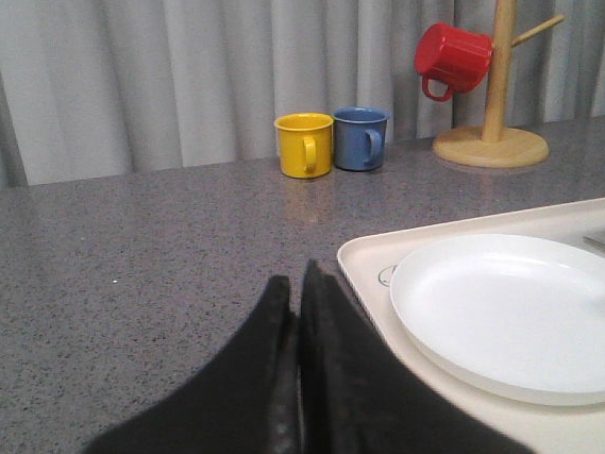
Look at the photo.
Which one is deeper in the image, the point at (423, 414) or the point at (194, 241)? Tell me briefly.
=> The farther one is the point at (194, 241).
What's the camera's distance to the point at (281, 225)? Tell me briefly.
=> The depth is 55.5cm.
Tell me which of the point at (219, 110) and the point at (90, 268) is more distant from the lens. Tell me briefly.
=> My answer is the point at (219, 110).
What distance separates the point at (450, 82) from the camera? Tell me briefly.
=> About 64.9cm from the camera.
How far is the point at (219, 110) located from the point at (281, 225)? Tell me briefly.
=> ~23.8cm
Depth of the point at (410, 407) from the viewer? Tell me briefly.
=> Roughly 7.0cm from the viewpoint.
